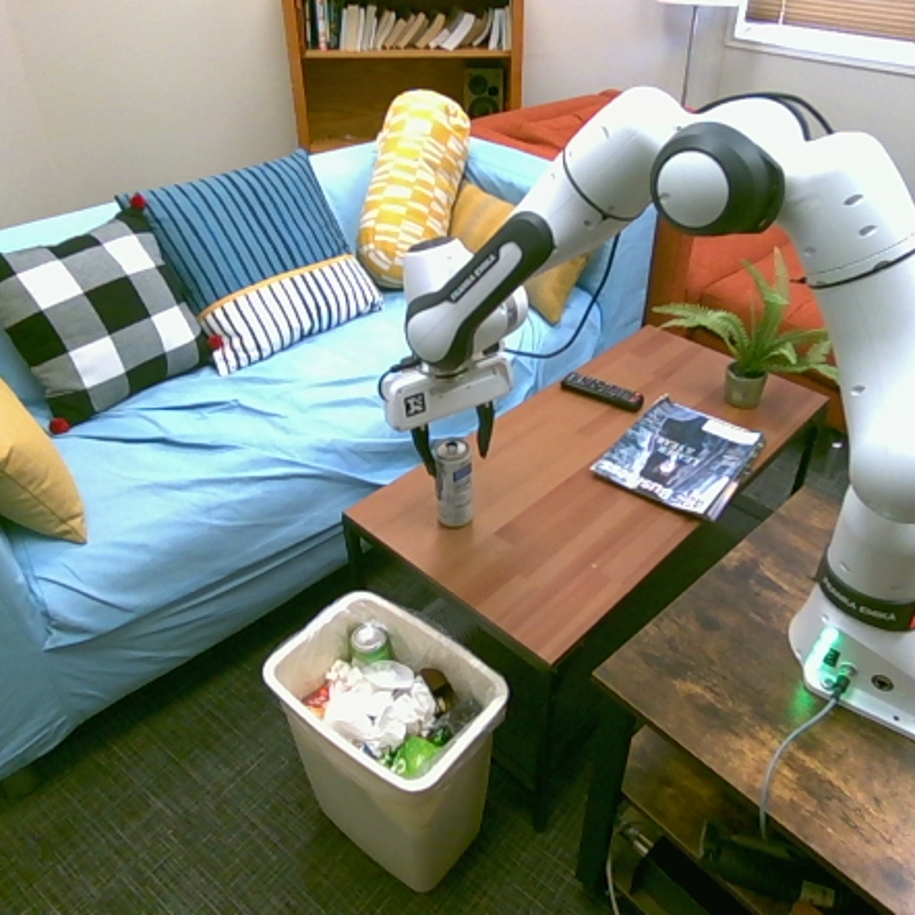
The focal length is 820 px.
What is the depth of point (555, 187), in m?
0.880
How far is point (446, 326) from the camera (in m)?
0.976
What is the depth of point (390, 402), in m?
1.145
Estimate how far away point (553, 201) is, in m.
0.881
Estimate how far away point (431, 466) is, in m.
1.225
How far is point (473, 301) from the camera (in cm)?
94.9
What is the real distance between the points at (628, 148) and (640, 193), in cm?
5.2
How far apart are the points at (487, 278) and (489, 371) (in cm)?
29.5
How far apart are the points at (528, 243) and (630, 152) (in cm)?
14.3
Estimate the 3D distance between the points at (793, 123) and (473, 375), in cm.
57.0
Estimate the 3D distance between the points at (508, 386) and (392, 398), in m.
0.188
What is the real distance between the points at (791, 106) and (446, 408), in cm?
60.8
